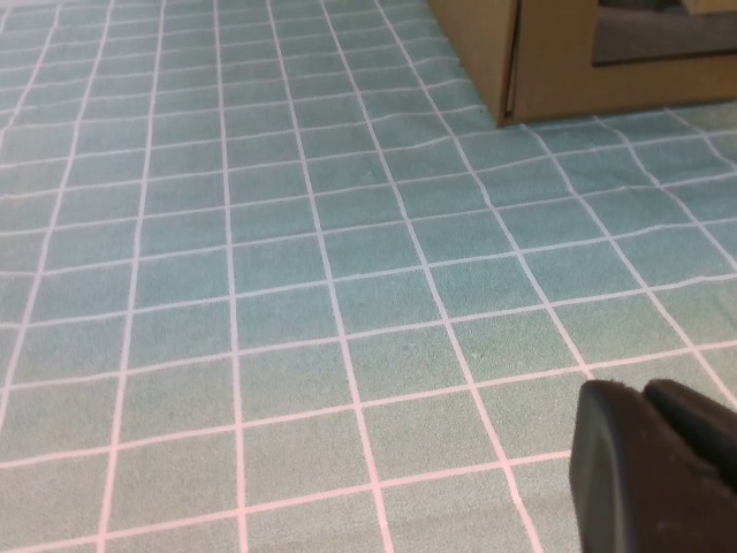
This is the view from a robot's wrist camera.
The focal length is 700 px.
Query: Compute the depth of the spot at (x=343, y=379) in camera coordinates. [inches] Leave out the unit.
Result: 10.6
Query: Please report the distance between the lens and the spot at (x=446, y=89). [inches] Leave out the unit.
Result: 17.4
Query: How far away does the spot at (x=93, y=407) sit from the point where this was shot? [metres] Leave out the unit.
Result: 0.267
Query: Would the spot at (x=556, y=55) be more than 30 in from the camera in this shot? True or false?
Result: false
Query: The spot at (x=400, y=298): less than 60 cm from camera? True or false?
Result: true
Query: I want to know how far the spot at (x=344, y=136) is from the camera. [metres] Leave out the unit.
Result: 0.408
